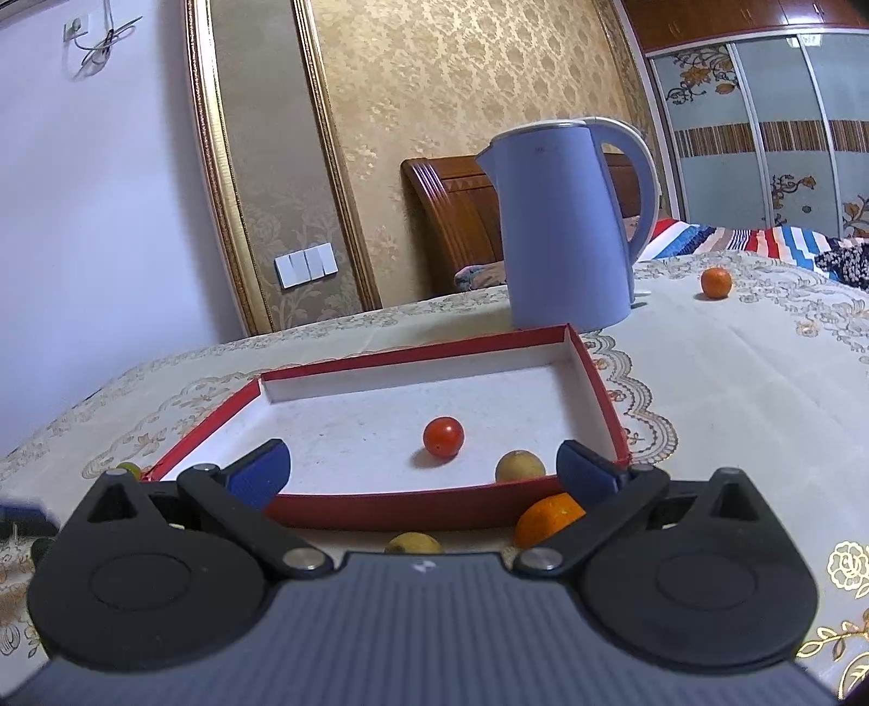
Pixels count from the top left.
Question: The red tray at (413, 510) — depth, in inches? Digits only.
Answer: 7.5

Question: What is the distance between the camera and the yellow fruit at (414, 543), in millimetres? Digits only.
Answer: 162

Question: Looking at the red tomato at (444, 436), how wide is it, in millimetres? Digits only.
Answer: 27

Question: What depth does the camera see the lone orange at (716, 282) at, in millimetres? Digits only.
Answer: 395

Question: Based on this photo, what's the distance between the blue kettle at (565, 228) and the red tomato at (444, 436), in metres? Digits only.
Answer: 0.269

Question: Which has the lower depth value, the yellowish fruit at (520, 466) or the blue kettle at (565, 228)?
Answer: yellowish fruit

